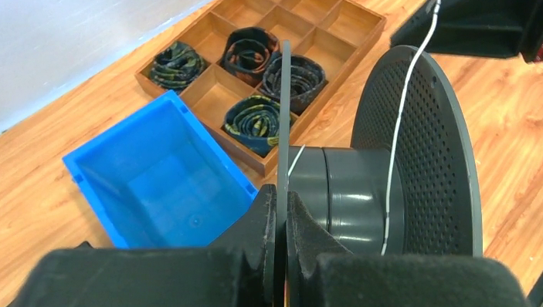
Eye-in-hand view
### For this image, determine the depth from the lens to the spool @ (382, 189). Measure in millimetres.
approximately 170 mm

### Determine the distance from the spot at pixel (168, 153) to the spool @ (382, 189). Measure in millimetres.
approximately 400 mm

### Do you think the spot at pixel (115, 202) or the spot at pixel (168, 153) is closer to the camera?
the spot at pixel (115, 202)

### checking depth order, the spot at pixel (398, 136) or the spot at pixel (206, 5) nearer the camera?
the spot at pixel (398, 136)

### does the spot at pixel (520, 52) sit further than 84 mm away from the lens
yes

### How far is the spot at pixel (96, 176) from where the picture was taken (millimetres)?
approximately 433 mm

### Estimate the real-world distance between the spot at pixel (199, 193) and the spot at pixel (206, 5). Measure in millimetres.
approximately 387 mm

